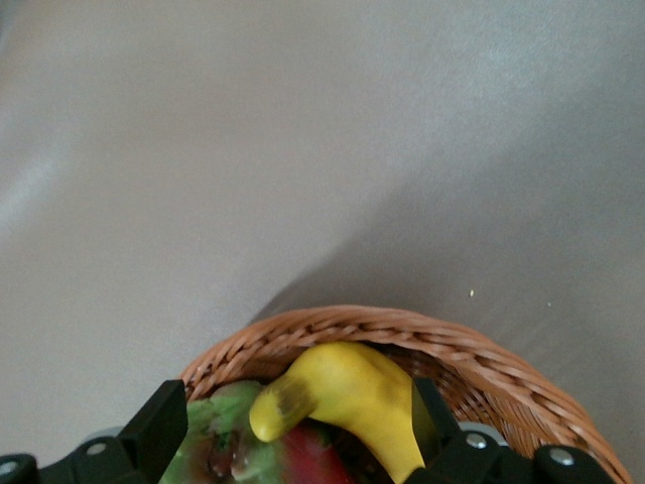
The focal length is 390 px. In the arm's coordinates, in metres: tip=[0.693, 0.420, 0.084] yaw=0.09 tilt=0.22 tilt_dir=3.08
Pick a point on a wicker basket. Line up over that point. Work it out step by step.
Wicker basket: pixel (489, 385)
Spot straight below the gripper: (299, 385)
Error right in the picture ≈ 0.080 m
Error up in the picture ≈ -0.004 m
Picture right, in the arm's axes = (cos(yaw), sin(yaw)) = (cos(0.09), sin(0.09)) = (0.996, 0.090)
Picture up, in the arm's axes = (-sin(yaw), cos(yaw)) = (-0.090, 0.996)
Move = error right × picture right + error up × picture up = 0.080 × (0.996, 0.090) + (-0.004) × (-0.090, 0.996) = (0.080, 0.003) m
Goal = tip + move = (0.693, 0.420) + (0.080, 0.003) = (0.773, 0.423) m
Length of the move = √(0.080² + 0.003²) = 0.080 m
Lined up already (within 0.02 m)? 0.080 ≥ 0.02, so no
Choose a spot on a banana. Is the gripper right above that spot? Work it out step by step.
Banana: pixel (341, 383)
Spot straight below the gripper: (299, 385)
Error right in the picture ≈ 0.016 m
Error up in the picture ≈ 0.000 m
Picture right, in the arm's axes = (cos(yaw), sin(yaw)) = (cos(0.09), sin(0.09)) = (0.996, 0.090)
Picture up, in the arm's axes = (-sin(yaw), cos(yaw)) = (-0.090, 0.996)
Move = error right × picture right + error up × picture up = 0.016 × (0.996, 0.090) + 0.000 × (-0.090, 0.996) = (0.016, 0.001) m
Goal = tip + move = (0.693, 0.420) + (0.016, 0.001) = (0.709, 0.421) m
Length of the move = √(0.016² + 0.001²) = 0.016 m
Lined up (within 0.02 m)? 0.016 < 0.02, so yes
